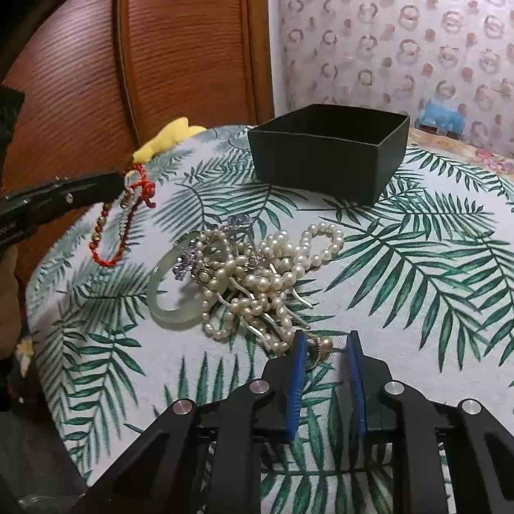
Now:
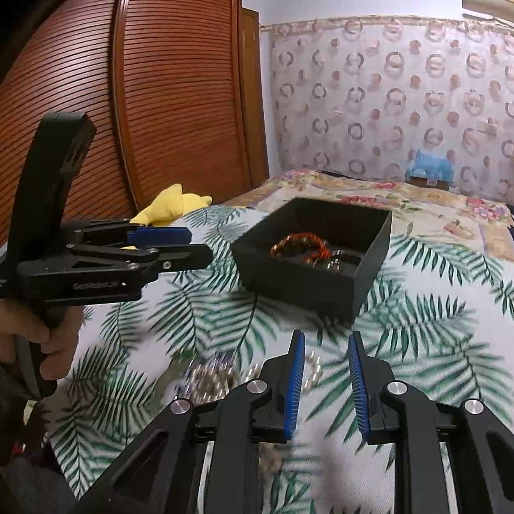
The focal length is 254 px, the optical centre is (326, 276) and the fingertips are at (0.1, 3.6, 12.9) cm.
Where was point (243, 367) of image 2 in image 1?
[256, 241]
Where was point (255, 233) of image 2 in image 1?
[273, 126]
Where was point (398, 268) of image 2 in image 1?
[415, 170]
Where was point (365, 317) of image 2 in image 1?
[385, 202]
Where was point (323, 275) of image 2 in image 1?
[345, 147]
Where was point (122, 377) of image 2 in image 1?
[119, 272]
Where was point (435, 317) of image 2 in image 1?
[455, 211]
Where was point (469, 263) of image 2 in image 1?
[484, 178]
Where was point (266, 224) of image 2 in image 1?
[284, 120]
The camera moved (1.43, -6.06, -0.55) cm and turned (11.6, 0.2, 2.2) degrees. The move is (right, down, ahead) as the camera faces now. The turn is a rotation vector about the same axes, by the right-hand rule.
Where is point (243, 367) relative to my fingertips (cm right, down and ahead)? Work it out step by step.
Match in image 1: (256, 241)
Lens distortion: too large to triangulate
Depth ≈ 19.1 cm
Right of the camera ≈ -6.8 cm
Down from the camera ≈ 7.5 cm
From the fingertips = (right, down, depth) − fingertips = (-6.8, 7.5, 19.1) − (0.1, 3.6, 12.9) = (-6.9, 3.9, 6.2) cm
Between the fingers? no
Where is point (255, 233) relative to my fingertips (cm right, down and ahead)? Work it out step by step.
Match in image 1: (273, 126)
Lens distortion: too large to triangulate
Depth ≈ 26.2 cm
Right of the camera ≈ -7.6 cm
Down from the camera ≈ -4.6 cm
From the fingertips = (right, down, depth) − fingertips = (-7.6, -4.6, 26.2) − (0.1, 3.6, 12.9) = (-7.7, -8.2, 13.3) cm
Between the fingers? no
